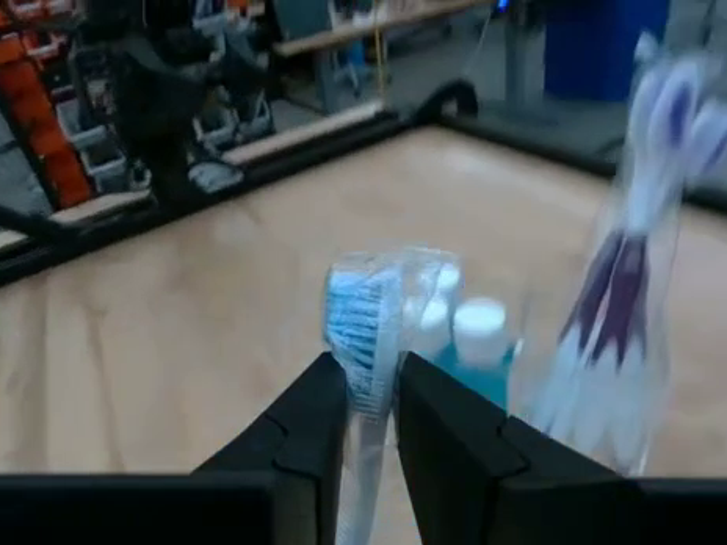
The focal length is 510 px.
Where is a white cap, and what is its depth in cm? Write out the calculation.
Pixel: (480, 315)
Opposite edges: (481, 298), (481, 364)
Span in pixels = 364 - 298 = 66 px
Real span ≈ 3.0 cm
Distance from the camera = focal length · real span / span in pixels = 510 · 3.0 / 66 = 23.2 cm
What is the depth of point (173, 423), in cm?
34.2
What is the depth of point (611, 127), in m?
2.58
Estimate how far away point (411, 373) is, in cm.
9.3
